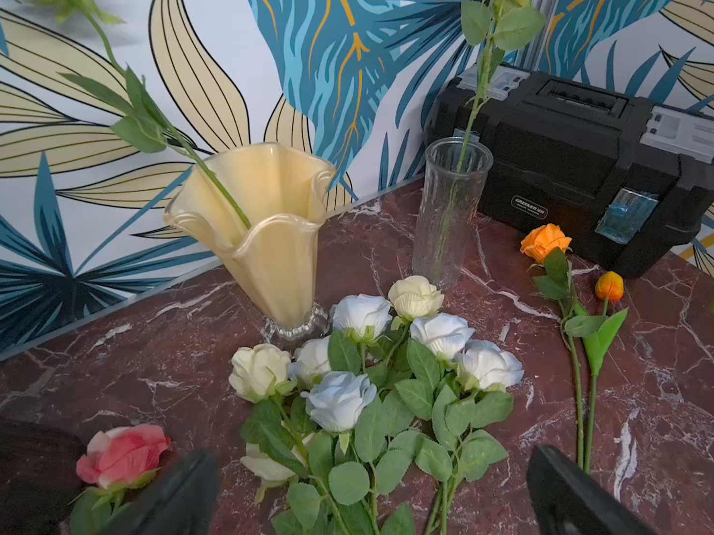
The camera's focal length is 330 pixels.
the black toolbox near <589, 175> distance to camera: 18.1 in.
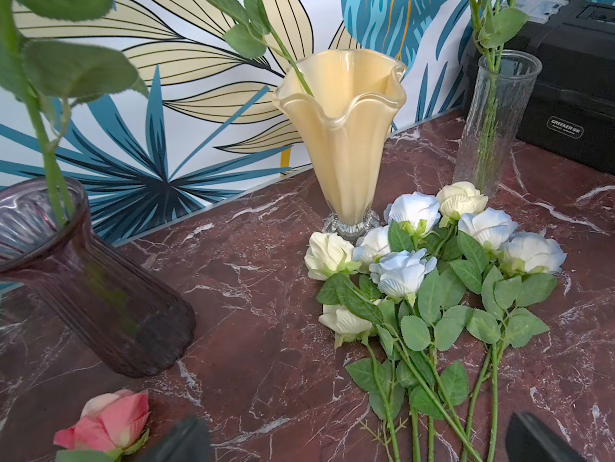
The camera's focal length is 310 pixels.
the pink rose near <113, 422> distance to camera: 13.3 in.
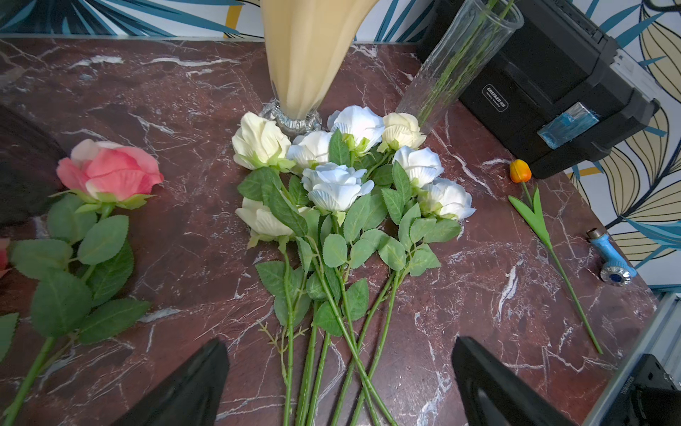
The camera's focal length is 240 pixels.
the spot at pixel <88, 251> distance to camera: 8.9 in.
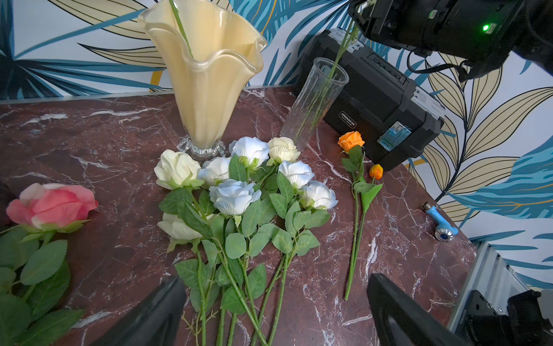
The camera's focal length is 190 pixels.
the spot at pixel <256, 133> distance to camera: 19.7 in.
